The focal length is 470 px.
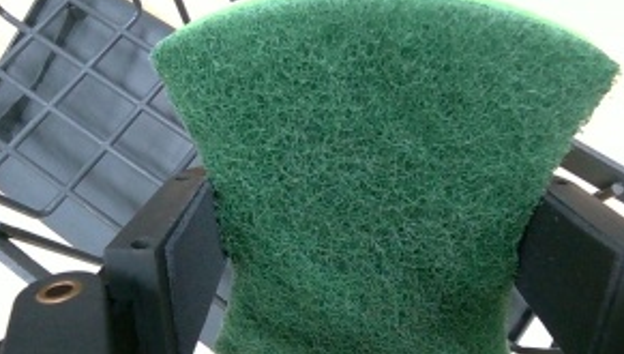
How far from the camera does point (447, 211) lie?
78 millimetres

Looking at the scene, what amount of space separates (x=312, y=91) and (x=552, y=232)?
4.8cm

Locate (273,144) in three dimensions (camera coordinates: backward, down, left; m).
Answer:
(-0.078, -0.005, 0.006)

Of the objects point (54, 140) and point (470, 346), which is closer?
point (470, 346)

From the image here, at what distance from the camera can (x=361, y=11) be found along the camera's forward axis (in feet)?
0.22

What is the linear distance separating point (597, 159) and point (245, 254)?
7.8 centimetres

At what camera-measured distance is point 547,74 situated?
6.7cm

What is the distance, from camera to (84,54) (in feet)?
0.63

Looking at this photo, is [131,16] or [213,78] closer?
[213,78]

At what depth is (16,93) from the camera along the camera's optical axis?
0.19 metres

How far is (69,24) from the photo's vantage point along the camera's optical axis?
0.19m

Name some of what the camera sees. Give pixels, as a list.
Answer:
- black wire basket [54,127]

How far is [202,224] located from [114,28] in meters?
0.13

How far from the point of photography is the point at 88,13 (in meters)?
0.18

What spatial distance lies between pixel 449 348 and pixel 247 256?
4.3 cm

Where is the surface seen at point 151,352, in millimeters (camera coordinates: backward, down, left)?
(-71, 27, 24)

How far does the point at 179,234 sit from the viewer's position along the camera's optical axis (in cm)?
7.2

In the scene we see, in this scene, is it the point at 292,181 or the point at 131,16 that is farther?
the point at 131,16
